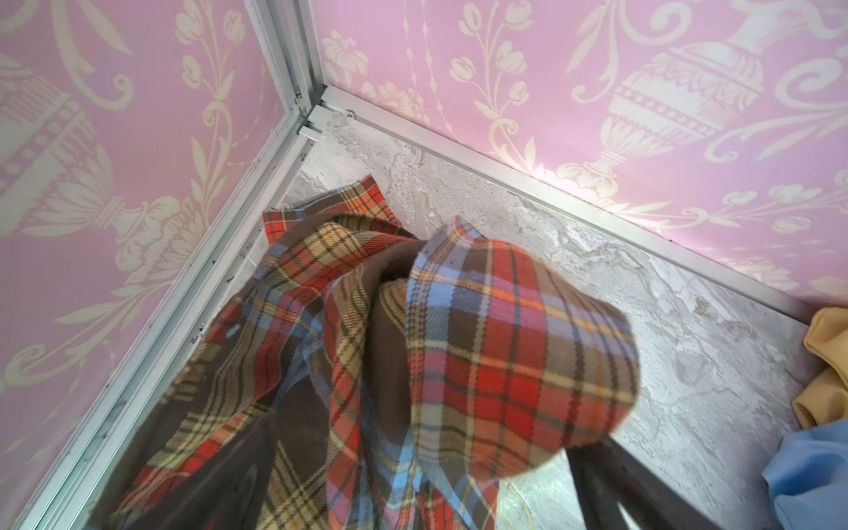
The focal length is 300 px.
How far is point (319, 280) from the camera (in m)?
0.174
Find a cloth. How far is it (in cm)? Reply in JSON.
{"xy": [387, 407], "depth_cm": 11.7}
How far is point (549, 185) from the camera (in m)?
0.338
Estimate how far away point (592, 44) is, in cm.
20.9
